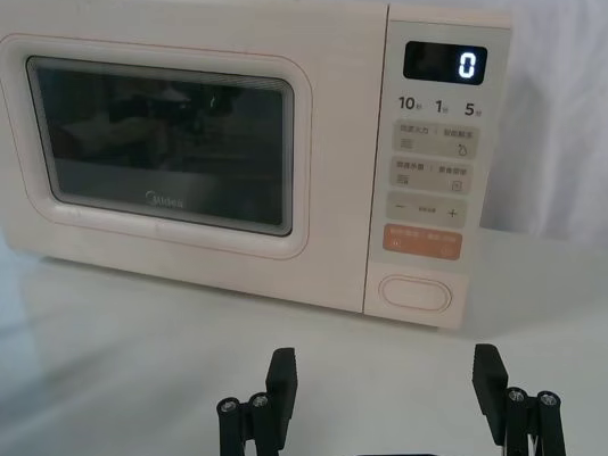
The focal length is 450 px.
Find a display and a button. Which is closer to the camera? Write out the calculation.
Display: pixel (444, 63), depth ≈ 29.4 cm
Button: pixel (408, 292), depth ≈ 36.3 cm
Depths: 29.4 < 36.3
Closer: display
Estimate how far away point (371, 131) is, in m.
0.321
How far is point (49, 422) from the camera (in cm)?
27.6
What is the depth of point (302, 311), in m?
0.399
